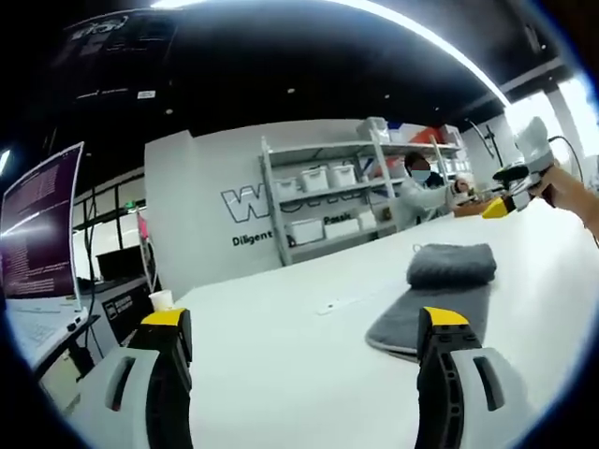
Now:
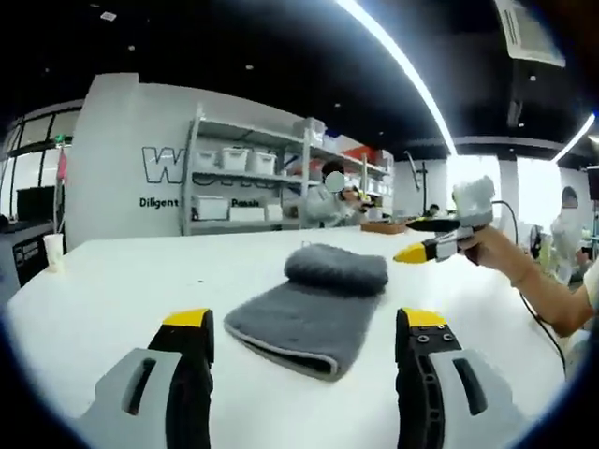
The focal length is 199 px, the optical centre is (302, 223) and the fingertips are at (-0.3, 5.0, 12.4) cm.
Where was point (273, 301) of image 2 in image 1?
[405, 310]
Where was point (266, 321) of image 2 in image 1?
[404, 329]
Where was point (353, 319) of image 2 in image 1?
[474, 310]
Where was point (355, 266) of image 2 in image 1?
[467, 259]
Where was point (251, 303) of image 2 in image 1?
[386, 316]
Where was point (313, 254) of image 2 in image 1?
[428, 257]
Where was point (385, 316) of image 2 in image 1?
[499, 302]
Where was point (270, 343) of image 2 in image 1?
[414, 348]
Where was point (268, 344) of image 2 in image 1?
[413, 349]
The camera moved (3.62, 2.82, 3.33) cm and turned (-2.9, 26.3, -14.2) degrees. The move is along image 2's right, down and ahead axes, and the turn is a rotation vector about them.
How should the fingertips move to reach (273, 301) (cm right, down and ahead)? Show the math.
Match in image 1: (405, 310)
Lens distortion: too large to triangulate
Depth ~ 28.0 cm
Right of the camera ~ -4.4 cm
Down from the camera ~ 11.7 cm
From the fingertips = (right, down, depth) - fingertips = (-4.4, 11.7, 28.0) - (-0.3, 5.0, 12.4) = (-4.1, 6.7, 15.6) cm
Between the fingers? no
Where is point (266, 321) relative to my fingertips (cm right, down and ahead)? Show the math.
Match in image 1: (404, 329)
Lens distortion: too large to triangulate
Depth ~ 22.0 cm
Right of the camera ~ -4.5 cm
Down from the camera ~ 11.9 cm
From the fingertips = (right, down, depth) - fingertips = (-4.5, 11.9, 22.0) - (-0.3, 5.0, 12.4) = (-4.2, 6.9, 9.6) cm
Between the fingers? no
